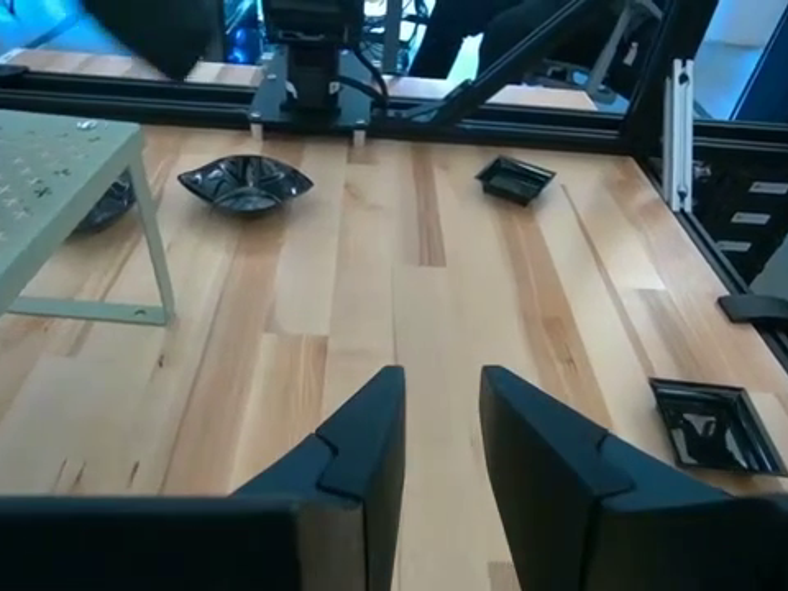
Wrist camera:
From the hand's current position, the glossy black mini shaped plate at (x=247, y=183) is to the left.
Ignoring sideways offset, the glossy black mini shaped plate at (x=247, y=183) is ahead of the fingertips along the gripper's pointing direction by 37 cm.
